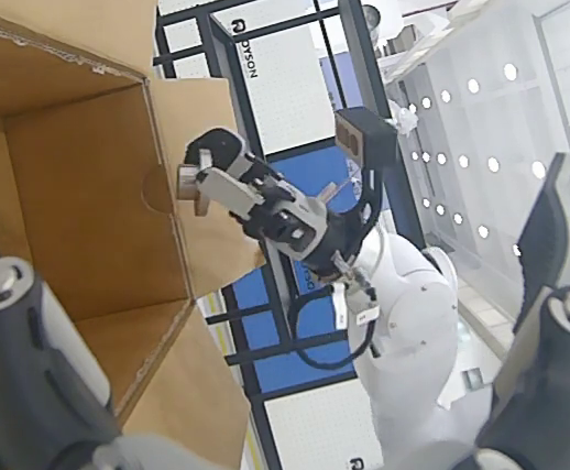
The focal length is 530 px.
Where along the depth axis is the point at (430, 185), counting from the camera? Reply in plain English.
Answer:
It's roughly 658.3 centimetres from the lens.
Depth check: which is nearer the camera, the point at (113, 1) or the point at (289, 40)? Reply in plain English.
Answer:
The point at (113, 1) sits closer.
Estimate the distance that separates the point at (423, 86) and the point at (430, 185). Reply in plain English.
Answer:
Somewhere around 124.6 centimetres.
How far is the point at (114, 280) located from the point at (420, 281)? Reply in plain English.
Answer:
Straight line: 29.8 centimetres.
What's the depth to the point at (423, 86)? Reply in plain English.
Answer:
It's 635.6 centimetres away.
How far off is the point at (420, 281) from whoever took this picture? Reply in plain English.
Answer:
About 49.0 centimetres from the camera.
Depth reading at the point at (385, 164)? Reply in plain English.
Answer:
It's roughly 41.8 centimetres from the lens.
